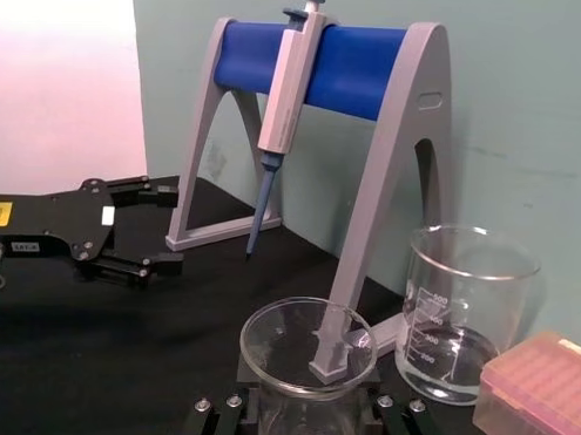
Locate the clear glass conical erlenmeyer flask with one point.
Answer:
(305,351)

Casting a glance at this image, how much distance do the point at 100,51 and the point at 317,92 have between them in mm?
746

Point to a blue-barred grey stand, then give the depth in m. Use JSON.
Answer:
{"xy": [370, 92], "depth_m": 0.354}

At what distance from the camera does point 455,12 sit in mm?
393

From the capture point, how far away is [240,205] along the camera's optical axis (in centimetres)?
73.7

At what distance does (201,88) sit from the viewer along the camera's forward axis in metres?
0.533

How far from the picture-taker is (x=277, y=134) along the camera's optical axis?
1.307 ft

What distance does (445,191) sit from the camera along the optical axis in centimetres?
38.8

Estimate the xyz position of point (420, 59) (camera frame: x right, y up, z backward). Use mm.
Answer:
(88, 107, -313)

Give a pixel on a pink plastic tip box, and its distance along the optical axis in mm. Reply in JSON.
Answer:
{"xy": [575, 413], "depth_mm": 288}

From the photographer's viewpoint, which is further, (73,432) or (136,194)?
(136,194)

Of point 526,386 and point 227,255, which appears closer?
point 526,386

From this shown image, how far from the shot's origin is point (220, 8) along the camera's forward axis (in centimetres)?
69.9

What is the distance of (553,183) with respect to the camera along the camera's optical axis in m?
0.356

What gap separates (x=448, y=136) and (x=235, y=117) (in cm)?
43.5

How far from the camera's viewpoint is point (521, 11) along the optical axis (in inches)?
13.76

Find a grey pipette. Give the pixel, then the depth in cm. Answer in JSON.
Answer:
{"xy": [285, 102], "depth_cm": 39.4}

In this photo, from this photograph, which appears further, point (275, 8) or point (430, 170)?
point (275, 8)

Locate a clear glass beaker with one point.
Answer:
(464, 313)

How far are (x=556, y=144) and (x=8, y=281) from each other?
1.746 ft

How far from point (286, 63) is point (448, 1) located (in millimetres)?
151

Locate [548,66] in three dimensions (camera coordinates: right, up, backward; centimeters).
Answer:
(19.1, 11.2, -34.2)
